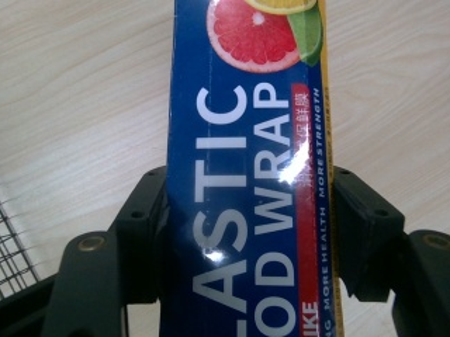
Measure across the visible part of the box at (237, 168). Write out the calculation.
Real size ≈ 4.5 cm
Edge pixels: (168, 168), (331, 168)
Size in pixels = 331 - 168 = 163 px
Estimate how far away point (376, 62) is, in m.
0.262
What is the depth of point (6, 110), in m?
0.223
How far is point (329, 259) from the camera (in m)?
0.078
